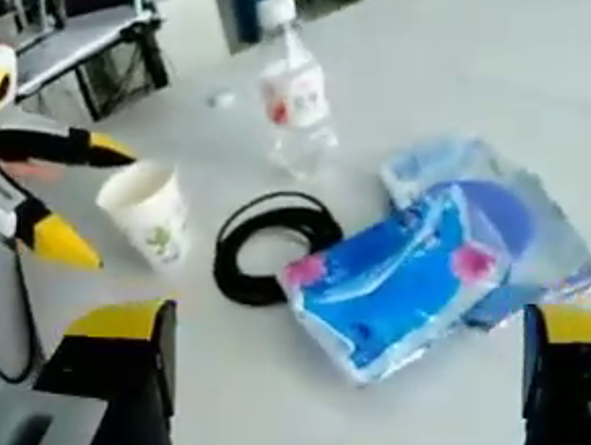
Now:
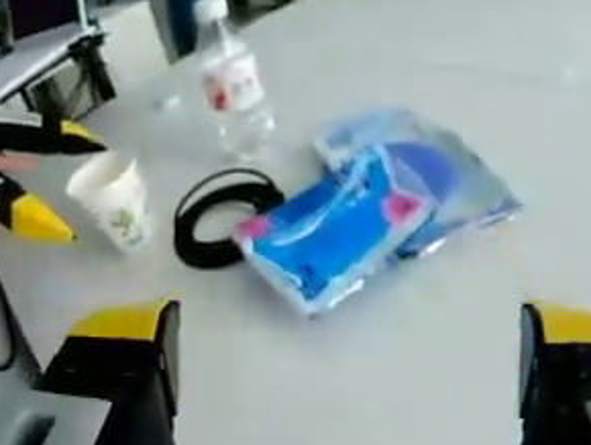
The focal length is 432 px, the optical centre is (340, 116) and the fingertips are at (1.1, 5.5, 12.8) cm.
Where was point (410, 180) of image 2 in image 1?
[485, 231]
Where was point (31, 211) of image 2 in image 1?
[55, 233]
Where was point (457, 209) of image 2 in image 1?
[533, 269]
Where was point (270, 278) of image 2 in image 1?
[320, 339]
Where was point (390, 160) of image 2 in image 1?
[466, 208]
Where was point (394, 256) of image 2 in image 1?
[461, 323]
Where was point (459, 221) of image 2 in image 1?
[536, 287]
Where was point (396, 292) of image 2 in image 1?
[462, 363]
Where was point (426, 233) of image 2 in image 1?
[499, 301]
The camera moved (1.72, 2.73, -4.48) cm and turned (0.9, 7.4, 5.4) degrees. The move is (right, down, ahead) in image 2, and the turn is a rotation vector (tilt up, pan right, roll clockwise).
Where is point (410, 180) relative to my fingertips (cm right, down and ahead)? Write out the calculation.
In image 1: (485, 231)
Lens distortion: too large to triangulate
Depth ≈ 32.5 cm
Right of the camera = (x − centre x) × depth / focal length = (410 − 340) × 32.5 / 432 = 5.3 cm
Down from the camera = (y − centre y) × depth / focal length = (180 − 116) × 32.5 / 432 = 4.8 cm
From the fingertips = (right, down, depth) − fingertips = (5.3, 4.8, 32.5) − (1.1, 5.5, 12.8) = (4.2, -0.7, 19.7) cm
Between the fingers? no
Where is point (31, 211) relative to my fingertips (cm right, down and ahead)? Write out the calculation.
In image 1: (55, 233)
Lens distortion: too large to triangulate
Depth ≈ 23.6 cm
Right of the camera ≈ -21.3 cm
Down from the camera ≈ 6.5 cm
From the fingertips = (right, down, depth) − fingertips = (-21.3, 6.5, 23.6) − (1.1, 5.5, 12.8) = (-22.4, 1.0, 10.8) cm
Between the fingers? no
